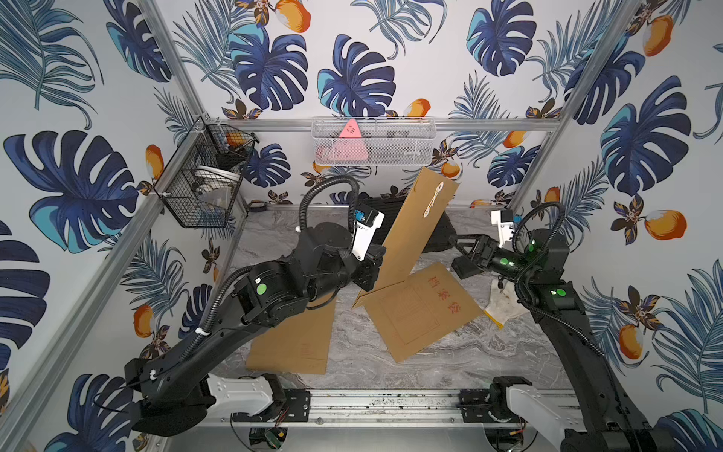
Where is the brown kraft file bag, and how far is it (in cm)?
(302, 346), 86.1 cm
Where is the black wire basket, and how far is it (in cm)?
(219, 155), 99.2 cm
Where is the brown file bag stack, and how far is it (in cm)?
(409, 314), 93.6 cm
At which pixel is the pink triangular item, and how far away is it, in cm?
(351, 137), 91.5 cm
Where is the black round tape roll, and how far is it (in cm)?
(255, 206), 122.0 cm
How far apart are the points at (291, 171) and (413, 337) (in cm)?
78.2
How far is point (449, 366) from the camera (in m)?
0.832
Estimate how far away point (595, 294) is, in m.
0.817
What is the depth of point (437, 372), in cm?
82.1
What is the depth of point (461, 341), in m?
0.881
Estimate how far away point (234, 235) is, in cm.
120.1
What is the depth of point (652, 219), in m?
0.649
